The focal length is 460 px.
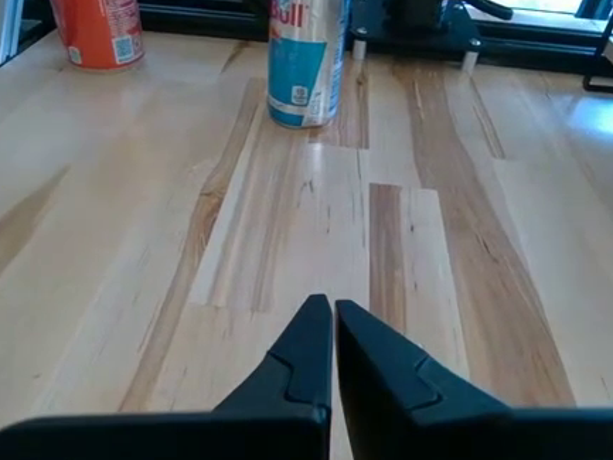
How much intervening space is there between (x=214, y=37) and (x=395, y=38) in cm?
18.0

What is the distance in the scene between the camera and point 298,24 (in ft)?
0.955

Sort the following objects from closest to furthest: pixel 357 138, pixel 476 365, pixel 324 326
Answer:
pixel 324 326, pixel 476 365, pixel 357 138

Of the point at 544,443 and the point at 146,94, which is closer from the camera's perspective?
the point at 544,443

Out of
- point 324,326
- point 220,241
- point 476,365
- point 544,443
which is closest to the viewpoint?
point 544,443

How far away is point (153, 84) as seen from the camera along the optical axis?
1.256 feet

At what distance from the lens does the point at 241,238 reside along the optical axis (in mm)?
254

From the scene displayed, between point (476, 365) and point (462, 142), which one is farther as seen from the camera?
point (462, 142)

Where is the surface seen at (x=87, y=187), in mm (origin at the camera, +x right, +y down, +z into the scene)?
(-134, -26, 276)

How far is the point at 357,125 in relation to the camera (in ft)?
1.161

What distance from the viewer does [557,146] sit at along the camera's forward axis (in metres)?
0.352

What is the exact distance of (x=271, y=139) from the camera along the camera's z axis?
332mm

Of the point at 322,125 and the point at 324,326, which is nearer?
the point at 324,326

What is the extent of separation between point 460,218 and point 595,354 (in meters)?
0.102

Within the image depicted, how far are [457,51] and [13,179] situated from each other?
0.385 m

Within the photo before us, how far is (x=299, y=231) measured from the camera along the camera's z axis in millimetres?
261

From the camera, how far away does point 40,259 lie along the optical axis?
0.759ft

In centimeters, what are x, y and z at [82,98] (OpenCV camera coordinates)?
(-17.6, -10.3, 35.6)

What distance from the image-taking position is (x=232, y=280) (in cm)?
23.1

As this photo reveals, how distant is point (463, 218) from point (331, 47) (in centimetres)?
14.1

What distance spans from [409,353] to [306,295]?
153 millimetres

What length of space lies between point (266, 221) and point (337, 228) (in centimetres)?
4.1

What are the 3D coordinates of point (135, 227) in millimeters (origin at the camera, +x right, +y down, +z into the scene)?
(-96, -2, 254)
